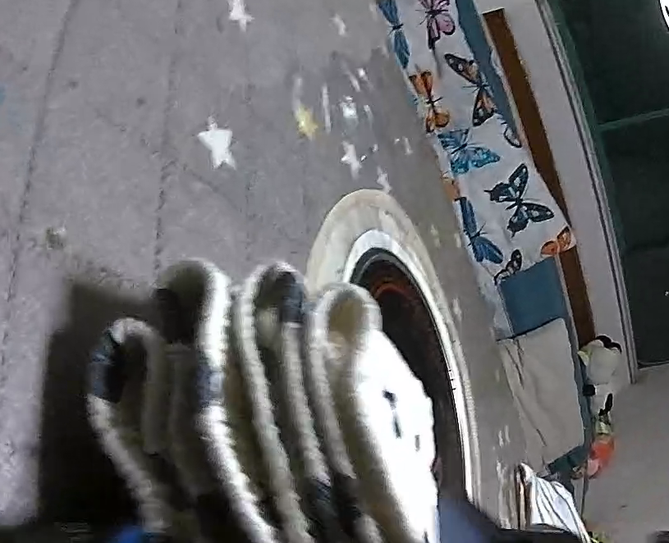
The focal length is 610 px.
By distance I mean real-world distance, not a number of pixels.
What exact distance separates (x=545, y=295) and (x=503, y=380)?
5.169 ft

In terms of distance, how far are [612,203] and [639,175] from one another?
20.1 cm

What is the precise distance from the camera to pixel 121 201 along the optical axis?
0.18 m

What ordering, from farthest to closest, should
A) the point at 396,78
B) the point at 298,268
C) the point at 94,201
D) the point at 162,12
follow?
the point at 396,78, the point at 298,268, the point at 162,12, the point at 94,201

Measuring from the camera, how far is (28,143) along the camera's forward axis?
151 millimetres

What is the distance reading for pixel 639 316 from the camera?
3.00 m

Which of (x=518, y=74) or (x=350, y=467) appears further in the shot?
(x=518, y=74)

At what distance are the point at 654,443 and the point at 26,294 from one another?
3037 mm

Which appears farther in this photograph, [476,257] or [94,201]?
[476,257]

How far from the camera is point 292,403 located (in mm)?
125

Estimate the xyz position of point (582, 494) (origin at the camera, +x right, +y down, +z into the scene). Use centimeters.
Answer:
(109.4, 93.7, 239.5)

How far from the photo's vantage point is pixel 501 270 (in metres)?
2.09

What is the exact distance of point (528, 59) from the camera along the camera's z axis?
8.017ft

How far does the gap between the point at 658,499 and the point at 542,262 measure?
1211 mm

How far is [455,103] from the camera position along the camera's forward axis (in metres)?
1.90

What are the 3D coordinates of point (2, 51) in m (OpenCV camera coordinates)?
(-0.092, -0.066, 0.148)

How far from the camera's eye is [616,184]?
9.081 ft

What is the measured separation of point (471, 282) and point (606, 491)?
2.30 metres

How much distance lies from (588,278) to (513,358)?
2.839 ft

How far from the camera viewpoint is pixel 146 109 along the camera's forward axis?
0.21 m

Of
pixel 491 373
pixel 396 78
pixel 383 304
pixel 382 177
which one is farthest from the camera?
pixel 491 373

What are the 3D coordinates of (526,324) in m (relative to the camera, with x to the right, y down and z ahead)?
(0.731, 0.188, 2.254)

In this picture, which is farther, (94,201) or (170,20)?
(170,20)
